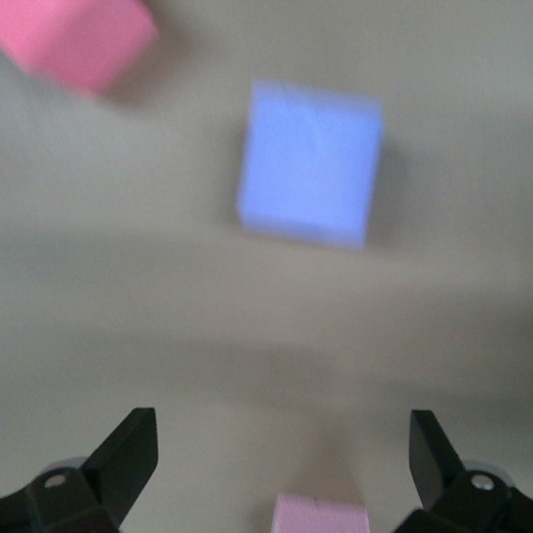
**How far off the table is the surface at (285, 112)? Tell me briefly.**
Relative to the table, the height of the surface at (285, 112) is 60 mm.

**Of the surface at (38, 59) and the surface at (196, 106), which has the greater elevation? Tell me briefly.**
The one that's higher is the surface at (38, 59).

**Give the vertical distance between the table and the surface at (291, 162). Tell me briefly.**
The surface at (291, 162) is 61 mm above the table.

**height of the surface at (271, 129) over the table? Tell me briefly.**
Measured up from the table, the surface at (271, 129) is at 60 mm.

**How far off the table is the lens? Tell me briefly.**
The lens's height over the table is 261 mm.

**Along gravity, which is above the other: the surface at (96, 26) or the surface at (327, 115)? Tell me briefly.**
Of the surface at (96, 26) and the surface at (327, 115), the surface at (327, 115) is higher.

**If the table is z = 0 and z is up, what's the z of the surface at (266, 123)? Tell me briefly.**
Relative to the table, the height of the surface at (266, 123) is 60 mm.

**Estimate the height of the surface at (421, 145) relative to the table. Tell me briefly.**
Relative to the table, the height of the surface at (421, 145) is 0 mm.

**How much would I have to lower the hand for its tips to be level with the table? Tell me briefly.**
The fingertips are 109 mm off the table.

